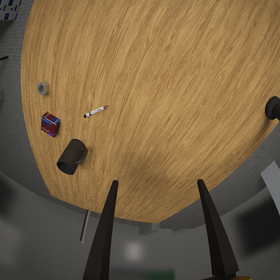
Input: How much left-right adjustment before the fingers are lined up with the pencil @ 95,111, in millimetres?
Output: Left 163 mm
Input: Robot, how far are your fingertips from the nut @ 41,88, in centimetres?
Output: Approx. 42.6 cm
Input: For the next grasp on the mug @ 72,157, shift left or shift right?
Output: Left
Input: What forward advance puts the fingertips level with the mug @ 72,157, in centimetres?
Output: Approx. 17.5 cm
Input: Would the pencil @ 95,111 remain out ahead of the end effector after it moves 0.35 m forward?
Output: No
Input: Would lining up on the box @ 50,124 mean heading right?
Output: No
